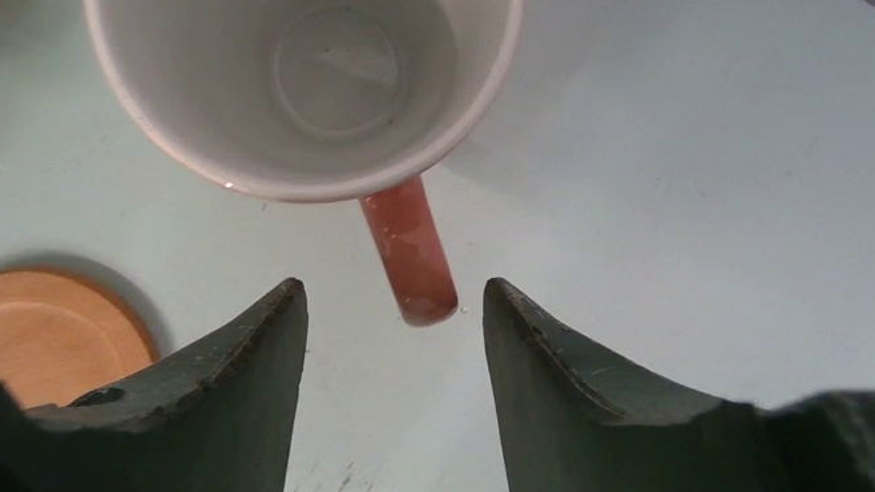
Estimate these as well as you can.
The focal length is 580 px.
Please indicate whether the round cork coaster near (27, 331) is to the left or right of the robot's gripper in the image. Left.
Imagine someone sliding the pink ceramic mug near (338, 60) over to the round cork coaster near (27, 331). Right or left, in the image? Left.
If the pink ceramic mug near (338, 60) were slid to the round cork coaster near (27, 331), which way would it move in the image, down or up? Down.
